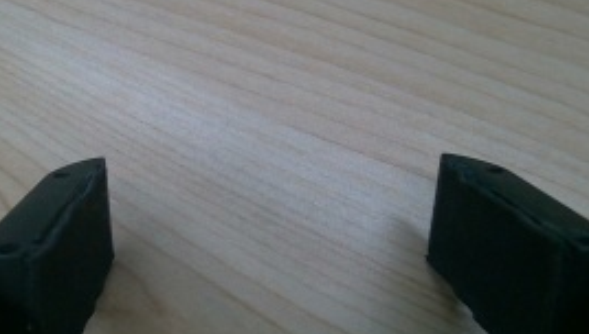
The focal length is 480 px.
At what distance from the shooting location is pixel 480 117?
5.18 inches

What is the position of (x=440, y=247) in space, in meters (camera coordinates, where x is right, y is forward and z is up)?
(0.029, 0.102, -0.016)

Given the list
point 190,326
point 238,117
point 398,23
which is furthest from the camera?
point 398,23

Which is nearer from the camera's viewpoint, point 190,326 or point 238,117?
point 190,326

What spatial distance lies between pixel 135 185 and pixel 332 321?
0.054m

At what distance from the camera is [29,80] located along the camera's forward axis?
12.0 centimetres

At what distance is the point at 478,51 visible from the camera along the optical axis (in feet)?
0.466

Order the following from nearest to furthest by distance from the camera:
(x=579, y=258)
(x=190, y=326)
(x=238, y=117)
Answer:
(x=579, y=258)
(x=190, y=326)
(x=238, y=117)

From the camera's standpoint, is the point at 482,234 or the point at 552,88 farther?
the point at 552,88

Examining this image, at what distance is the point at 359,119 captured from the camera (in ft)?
0.416

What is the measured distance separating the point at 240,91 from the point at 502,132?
68mm

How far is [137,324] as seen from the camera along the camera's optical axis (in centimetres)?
9.7

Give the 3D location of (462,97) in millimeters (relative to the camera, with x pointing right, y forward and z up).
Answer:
(44, 134, 19)

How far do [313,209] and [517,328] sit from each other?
1.96 inches

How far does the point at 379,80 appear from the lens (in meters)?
0.134

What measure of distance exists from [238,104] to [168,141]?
21 mm

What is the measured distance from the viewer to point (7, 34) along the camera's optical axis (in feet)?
0.416

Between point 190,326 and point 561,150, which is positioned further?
point 561,150

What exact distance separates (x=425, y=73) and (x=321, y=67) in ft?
0.093

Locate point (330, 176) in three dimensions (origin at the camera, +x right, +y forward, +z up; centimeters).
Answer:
(0.8, 11.8, -0.2)

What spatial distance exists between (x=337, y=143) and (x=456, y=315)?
0.047 meters

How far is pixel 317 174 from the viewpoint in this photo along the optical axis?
4.66 inches

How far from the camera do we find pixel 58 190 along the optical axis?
0.072m
